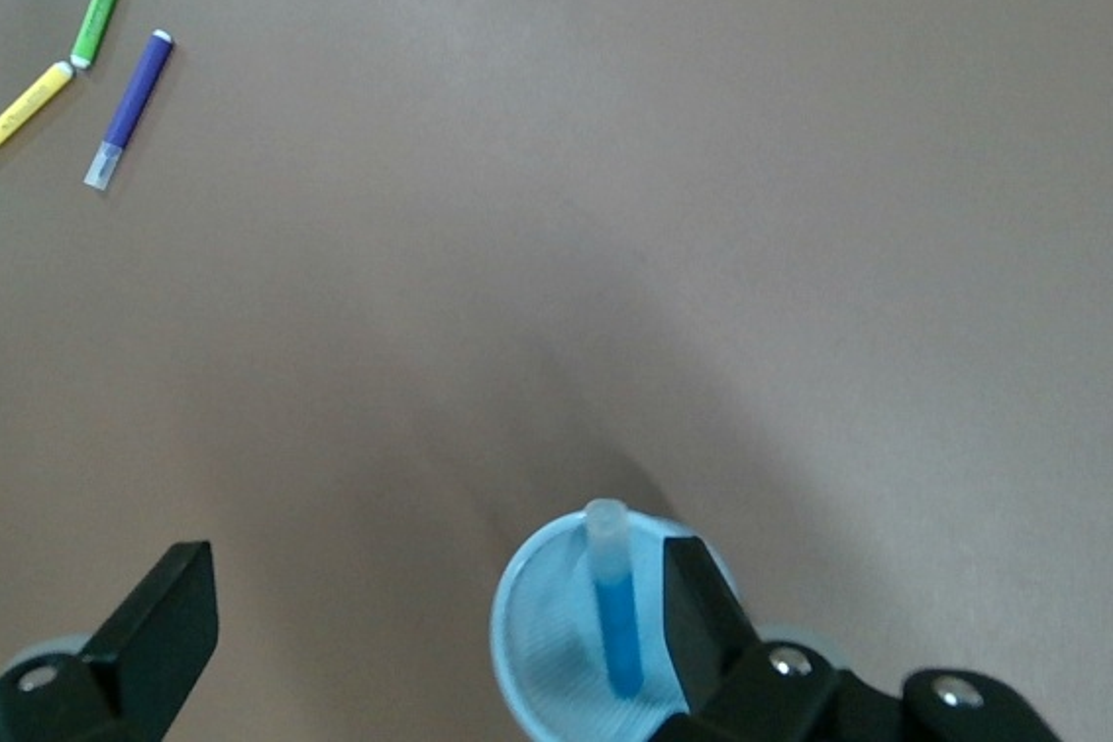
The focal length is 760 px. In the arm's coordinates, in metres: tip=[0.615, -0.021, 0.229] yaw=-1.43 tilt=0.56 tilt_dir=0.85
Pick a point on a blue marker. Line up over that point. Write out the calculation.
Blue marker: pixel (613, 605)
Going straight down, the gripper lands at: (591, 533)
Gap right in the picture ~ -0.002 m
Gap up in the picture ~ -0.028 m
Picture right, in the arm's axes = (cos(yaw), sin(yaw)) = (cos(-1.43), sin(-1.43)) = (0.140, -0.990)
Picture up, in the arm's axes = (-sin(yaw), cos(yaw)) = (0.990, 0.140)
Move = gap right * picture right + gap up * picture up = -0.002 * (0.140, -0.990) + (-0.028) * (0.990, 0.140) = (-0.028, -0.002) m
Goal = tip + move = (0.615, -0.021) + (-0.028, -0.002) = (0.587, -0.023) m
Distance to move = sqrt((-0.028)**2 + (-0.002)**2) = 0.028 m
Already lined up (within 0.02 m)? 0.028 >= 0.02, so no
